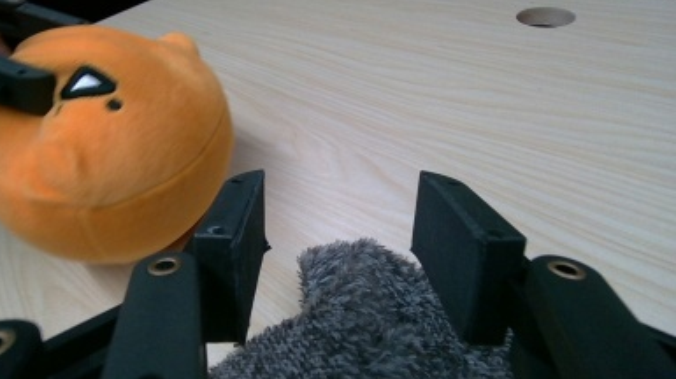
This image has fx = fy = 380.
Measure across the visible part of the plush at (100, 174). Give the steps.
Actual size ≈ 11.4 cm
Edge pixels: (100, 27), (100, 262)
Size in pixels = 262 - 27 = 235 px
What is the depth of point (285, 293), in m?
0.190
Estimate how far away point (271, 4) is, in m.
0.515
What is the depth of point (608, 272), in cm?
17.2
